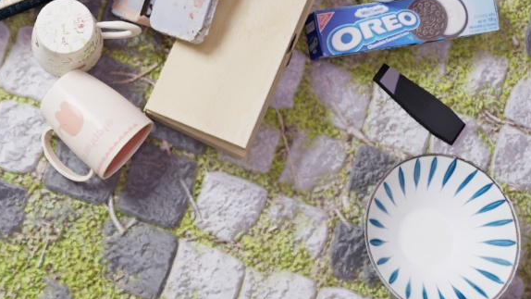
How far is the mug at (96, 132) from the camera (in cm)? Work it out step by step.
Opposite edges: (43, 98), (129, 160)
Physical span across the view ≈ 11.6 cm
Apparent span = sqrt((129 - 43)^2 + (160 - 98)^2) = 106 px
Focal length ≈ 850 px
Distance from the camera = focal length * physical span / apparent span = 850 * 11.6 / 106 = 93.0 cm
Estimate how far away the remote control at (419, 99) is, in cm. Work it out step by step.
Opposite edges: (377, 72), (459, 135)
Physical span across the view ≈ 12.5 cm
Apparent span = sqrt((459 - 377)^2 + (135 - 72)^2) = 103 px
Distance from the camera = focal length * physical span / apparent span = 850 * 12.5 / 103 = 103.2 cm
